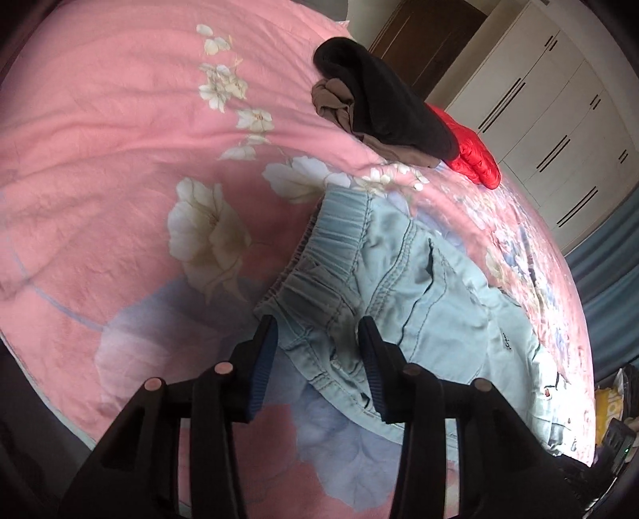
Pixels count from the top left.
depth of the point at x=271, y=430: 10 centimeters.
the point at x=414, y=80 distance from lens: 240 centimeters.
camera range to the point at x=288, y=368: 12 centimeters.
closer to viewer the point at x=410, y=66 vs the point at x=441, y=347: The point at x=441, y=347.
